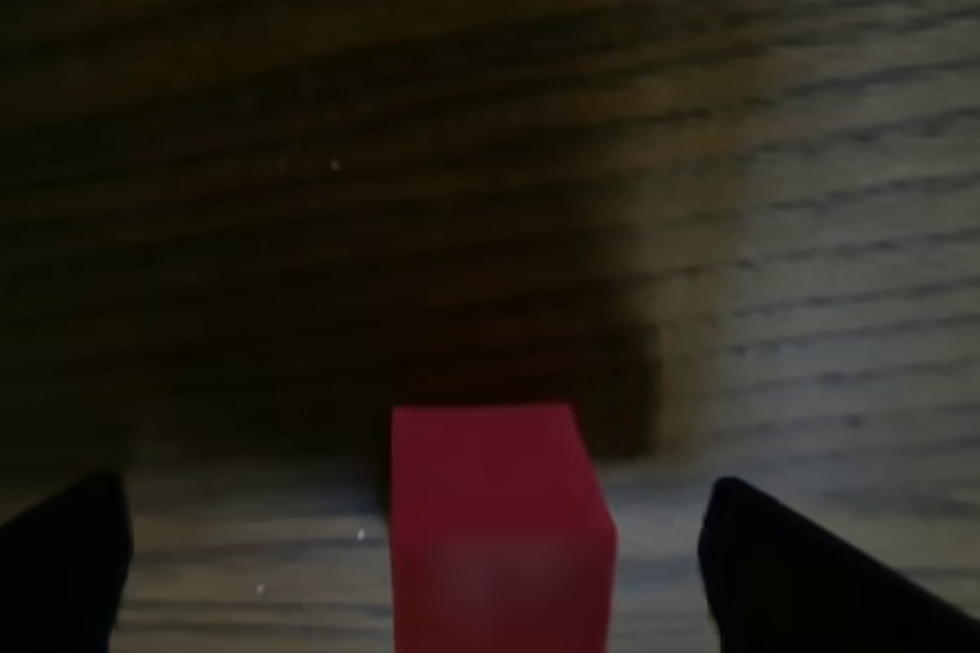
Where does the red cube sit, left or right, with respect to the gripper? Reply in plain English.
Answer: Relative to the gripper, the red cube is on the right.
